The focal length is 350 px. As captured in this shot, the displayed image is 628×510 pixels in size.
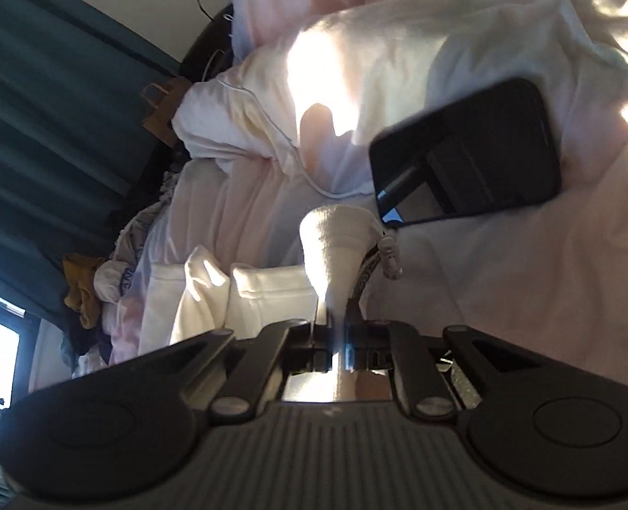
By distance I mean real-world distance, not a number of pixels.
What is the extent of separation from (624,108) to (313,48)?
0.801 ft

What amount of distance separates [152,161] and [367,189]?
163.1 centimetres

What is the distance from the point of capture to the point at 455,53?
0.178 meters

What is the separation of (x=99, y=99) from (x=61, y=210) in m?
0.597

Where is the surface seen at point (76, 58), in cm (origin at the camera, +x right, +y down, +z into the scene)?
(-126.7, -97.7, 129.4)

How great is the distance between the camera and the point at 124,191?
60.71 inches

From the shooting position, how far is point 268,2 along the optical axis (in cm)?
42.8

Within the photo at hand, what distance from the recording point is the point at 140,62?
1.556 m

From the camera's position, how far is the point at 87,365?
111.6 cm

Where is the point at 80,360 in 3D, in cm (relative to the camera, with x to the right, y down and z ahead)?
(-98.9, 46.3, 119.2)

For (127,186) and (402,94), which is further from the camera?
(127,186)

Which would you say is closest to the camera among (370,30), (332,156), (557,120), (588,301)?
(588,301)

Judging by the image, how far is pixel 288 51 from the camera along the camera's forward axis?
29.5cm

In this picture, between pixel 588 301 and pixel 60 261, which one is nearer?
pixel 588 301

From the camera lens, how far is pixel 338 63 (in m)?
0.246

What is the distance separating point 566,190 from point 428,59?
4.68 inches

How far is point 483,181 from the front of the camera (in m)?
0.188
